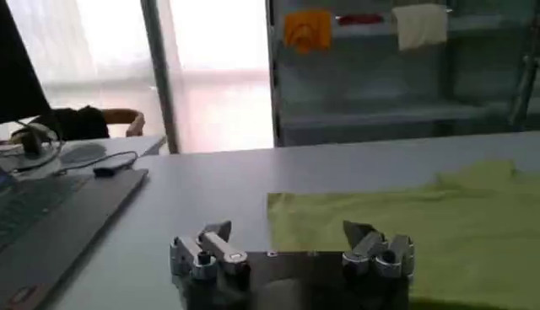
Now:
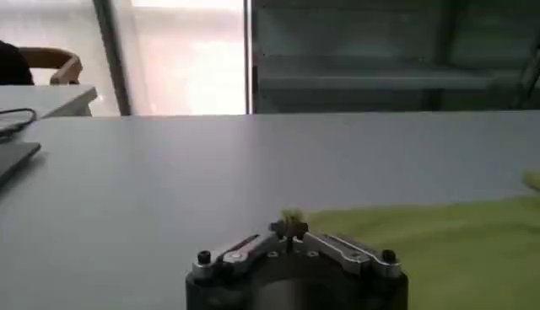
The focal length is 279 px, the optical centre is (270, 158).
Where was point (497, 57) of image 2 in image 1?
[491, 91]
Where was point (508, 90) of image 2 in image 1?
[504, 118]
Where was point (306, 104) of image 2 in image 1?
[327, 141]
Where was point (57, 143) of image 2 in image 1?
[154, 170]
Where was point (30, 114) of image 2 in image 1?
[134, 154]
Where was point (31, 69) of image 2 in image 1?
[108, 125]
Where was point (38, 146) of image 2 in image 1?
[146, 171]
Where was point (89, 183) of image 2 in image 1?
[178, 188]
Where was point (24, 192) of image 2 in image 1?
[147, 192]
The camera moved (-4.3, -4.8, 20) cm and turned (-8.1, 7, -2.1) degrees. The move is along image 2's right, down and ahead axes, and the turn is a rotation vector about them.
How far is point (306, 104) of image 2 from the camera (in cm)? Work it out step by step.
Same point in image 1: (327, 141)
Lens distortion: small
Without the rotation = (327, 141) rotated by (8.1, -7, 2.1) degrees = (294, 103)
Parallax in x = 294 - 306 = -12 px
Pixels from centre = 294 - 270 = 24 px
Depth = (focal length * move right - pixels from centre * move ahead) / parallax = (279 * (-4.3) - 24 * 20) / (-12) = (-1199.7 - 480) / (-12) = -1679.7 / (-12) = 140.0 cm
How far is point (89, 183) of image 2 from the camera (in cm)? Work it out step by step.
Same point in image 1: (178, 188)
Lens distortion: small
Without the rotation = (178, 188) rotated by (8.1, -7, 2.1) degrees = (139, 145)
Parallax in x = 139 - 89 = 50 px
Pixels from centre = 139 - 270 = -131 px
Depth = (focal length * move right - pixels from centre * move ahead) / parallax = (279 * (-4.3) - (-131) * 20) / 50 = (-1199.7 - (-2620)) / 50 = 1420.3 / 50 = 28.4 cm
